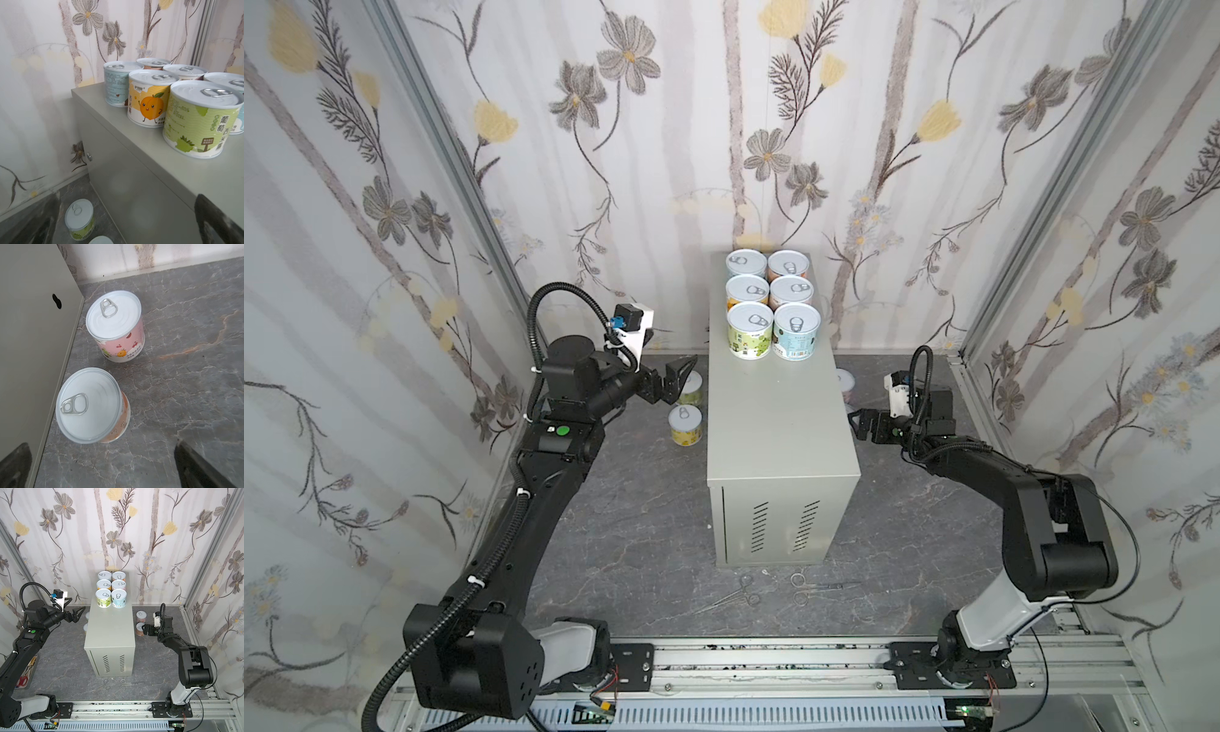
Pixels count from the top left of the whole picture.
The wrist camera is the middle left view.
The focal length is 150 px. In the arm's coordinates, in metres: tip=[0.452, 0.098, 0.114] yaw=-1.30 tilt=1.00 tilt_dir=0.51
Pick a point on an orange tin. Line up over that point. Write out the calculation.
Orange tin: pixel (89, 405)
Going straight down, the gripper lands at: (129, 451)
Error right in the image ≈ -0.029 m
Error up in the image ≈ 0.041 m
Image right, in the arm's axes = (cos(yaw), sin(yaw)) = (cos(-1.30), sin(-1.30)) = (0.267, -0.964)
Image up, in the arm's axes = (-sin(yaw), cos(yaw)) = (0.964, 0.267)
Move = error right · image right + error up · image up = -0.029 · (0.267, -0.964) + 0.041 · (0.964, 0.267) = (0.032, 0.039) m
Target = tip + move = (0.452, 0.098) + (0.032, 0.039) = (0.484, 0.137) m
Length of the move = √(0.032² + 0.039²) = 0.050 m
Lined up before moving (within 0.02 m)? 0.050 ≥ 0.02, so no
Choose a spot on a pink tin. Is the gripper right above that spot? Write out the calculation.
Pink tin: pixel (115, 326)
Going straight down, the gripper lands at: (129, 451)
Error right in the image ≈ 0.007 m (measured parallel to the ground, though from here the point appears left of the landing spot)
Error up in the image ≈ 0.132 m
Image right, in the arm's axes = (cos(yaw), sin(yaw)) = (cos(-1.30), sin(-1.30)) = (0.267, -0.964)
Image up, in the arm's axes = (-sin(yaw), cos(yaw)) = (0.964, 0.267)
Move = error right · image right + error up · image up = 0.007 · (0.267, -0.964) + 0.132 · (0.964, 0.267) = (0.129, 0.028) m
Target = tip + move = (0.452, 0.098) + (0.129, 0.028) = (0.581, 0.126) m
Length of the move = √(0.129² + 0.028²) = 0.132 m
Lined up (within 0.02 m)? 0.132 ≥ 0.02, so no
